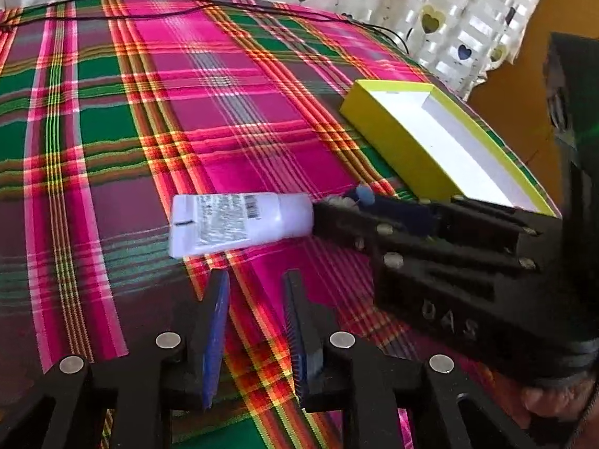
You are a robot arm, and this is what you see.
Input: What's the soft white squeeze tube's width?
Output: 29 mm
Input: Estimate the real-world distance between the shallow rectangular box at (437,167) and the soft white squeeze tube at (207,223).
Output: 161 mm
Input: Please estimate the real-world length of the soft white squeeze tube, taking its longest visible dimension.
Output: 72 mm
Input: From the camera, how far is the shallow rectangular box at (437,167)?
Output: 204 mm
